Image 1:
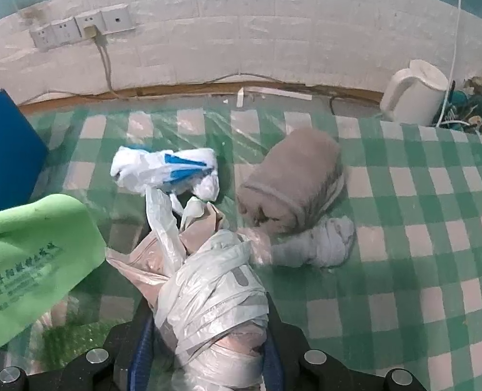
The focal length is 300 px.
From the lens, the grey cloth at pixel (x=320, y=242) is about 9.6 in away.
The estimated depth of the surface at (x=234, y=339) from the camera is 3.3 in.
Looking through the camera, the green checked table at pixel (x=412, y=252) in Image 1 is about 10.6 in away.
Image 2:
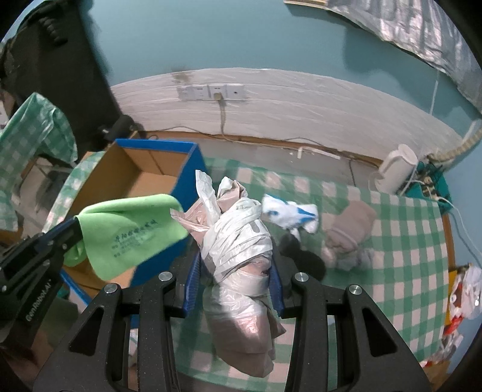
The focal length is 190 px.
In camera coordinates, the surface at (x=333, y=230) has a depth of 10.6 in.
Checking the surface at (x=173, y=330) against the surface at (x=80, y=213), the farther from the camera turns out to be the surface at (x=173, y=330).
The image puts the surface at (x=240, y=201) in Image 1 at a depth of 9.5 in.
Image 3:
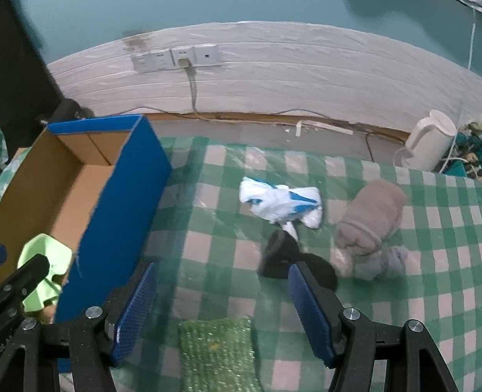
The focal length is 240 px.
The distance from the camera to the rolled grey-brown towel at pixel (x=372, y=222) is 9.4 in.
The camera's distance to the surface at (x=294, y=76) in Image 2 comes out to 24.0 in.
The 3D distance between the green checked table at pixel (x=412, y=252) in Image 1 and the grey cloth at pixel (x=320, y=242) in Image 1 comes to 4.5 in.
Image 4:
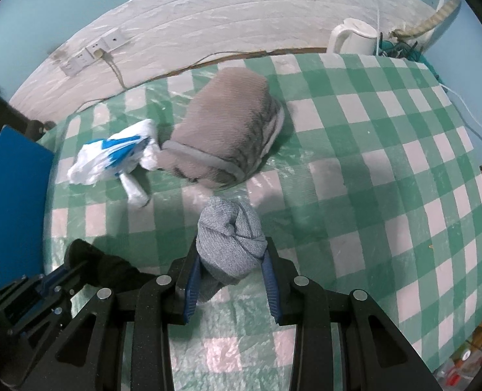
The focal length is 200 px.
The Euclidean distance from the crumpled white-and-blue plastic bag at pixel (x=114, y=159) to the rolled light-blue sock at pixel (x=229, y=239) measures 5.0 in.
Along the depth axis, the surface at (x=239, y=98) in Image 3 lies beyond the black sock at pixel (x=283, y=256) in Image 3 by 24.0 in.
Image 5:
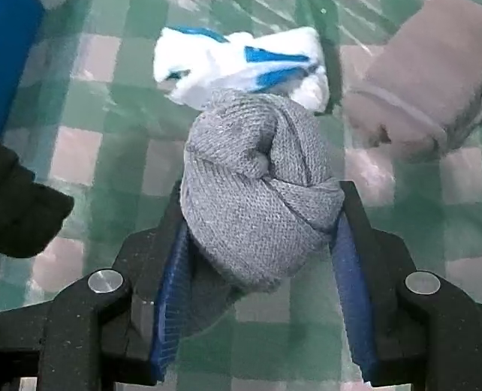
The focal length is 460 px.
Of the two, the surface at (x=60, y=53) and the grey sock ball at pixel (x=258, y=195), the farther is the surface at (x=60, y=53).
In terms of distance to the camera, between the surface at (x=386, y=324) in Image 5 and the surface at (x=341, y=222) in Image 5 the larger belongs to the surface at (x=341, y=222) in Image 5.
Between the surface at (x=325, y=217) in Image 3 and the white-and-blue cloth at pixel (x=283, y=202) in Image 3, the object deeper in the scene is the surface at (x=325, y=217) in Image 3.
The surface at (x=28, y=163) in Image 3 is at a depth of 10.9 in.
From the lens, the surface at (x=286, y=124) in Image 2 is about 32.5 in away.
